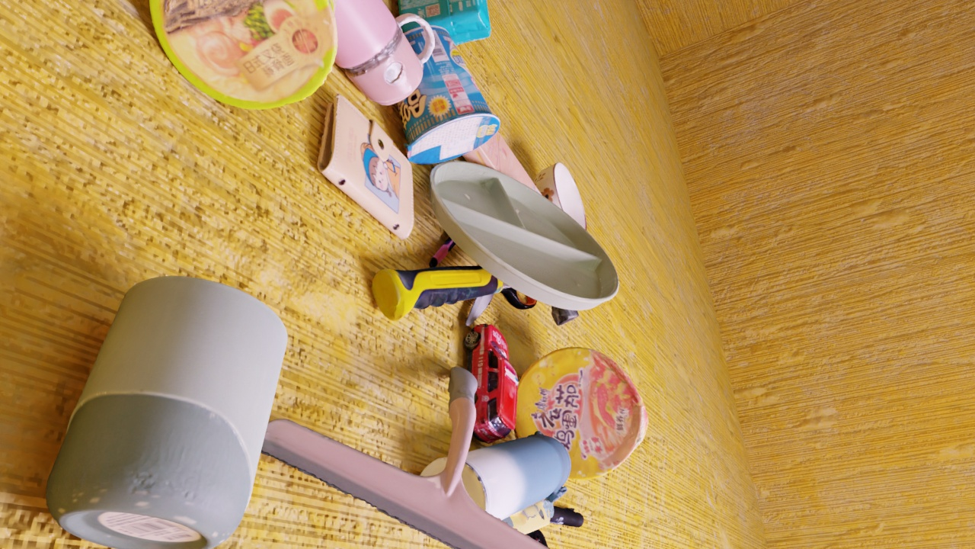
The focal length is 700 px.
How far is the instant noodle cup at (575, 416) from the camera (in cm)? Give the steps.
Opposite edges: (515, 416), (648, 416)
Real size parallel to the image plane ≈ 14.8 cm
Size in pixels = 648 - 515 = 133 px
Depth = focal length * real size / size in pixels = 700 * 14.8 / 133 = 77.9 cm
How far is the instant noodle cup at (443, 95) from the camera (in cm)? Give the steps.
Opposite edges: (437, 26), (437, 163)
Real size parallel to the image plane ≈ 13.6 cm
Size in pixels = 163 - 26 = 137 px
Depth = focal length * real size / size in pixels = 700 * 13.6 / 137 = 69.5 cm
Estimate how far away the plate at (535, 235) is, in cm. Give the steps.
Opposite edges: (432, 170), (611, 300)
Real size parallel to the image plane ≈ 23.2 cm
Size in pixels = sqrt((611 - 432)^2 + (300 - 170)^2) = 221 px
Depth = focal length * real size / size in pixels = 700 * 23.2 / 221 = 73.5 cm
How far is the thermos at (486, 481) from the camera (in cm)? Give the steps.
Opposite edges: (422, 475), (559, 441)
Real size parallel to the image plane ≈ 12.8 cm
Size in pixels = sqrt((559 - 422)^2 + (475 - 441)^2) = 141 px
Depth = focal length * real size / size in pixels = 700 * 12.8 / 141 = 63.5 cm
